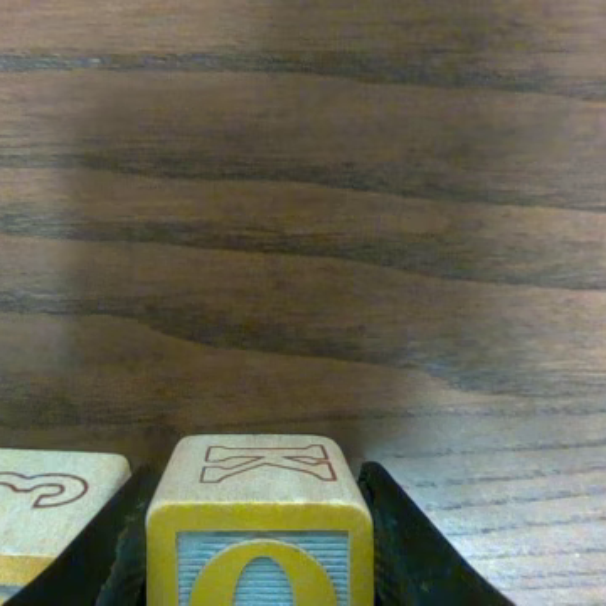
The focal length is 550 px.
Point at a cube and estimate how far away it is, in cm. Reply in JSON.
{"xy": [258, 522], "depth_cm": 7.0}
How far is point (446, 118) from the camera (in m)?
0.09
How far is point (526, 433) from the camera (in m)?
0.10
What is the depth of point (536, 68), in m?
0.09
